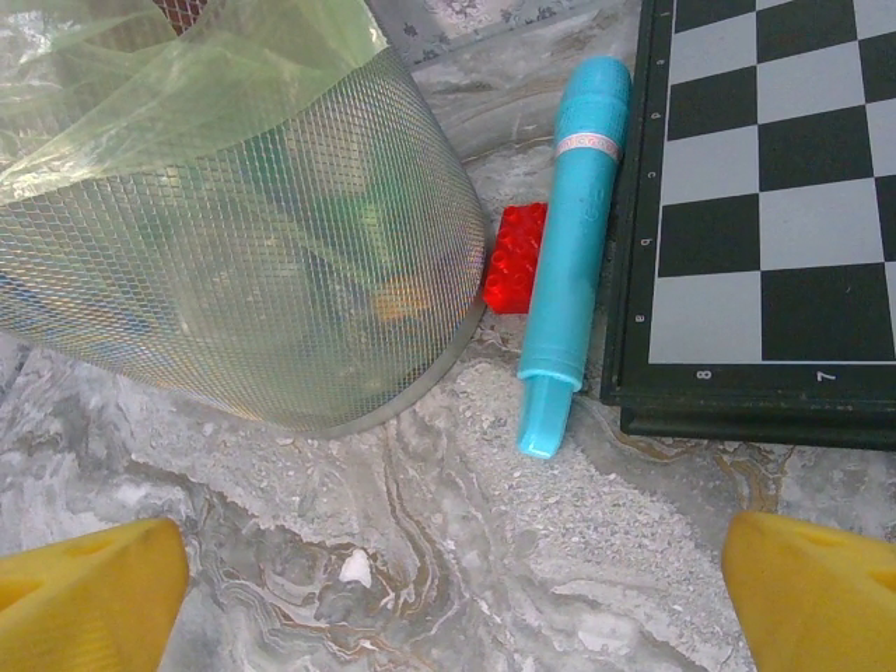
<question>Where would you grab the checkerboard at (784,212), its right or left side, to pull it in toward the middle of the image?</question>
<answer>left</answer>
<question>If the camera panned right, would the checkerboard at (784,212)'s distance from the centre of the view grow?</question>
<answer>no</answer>
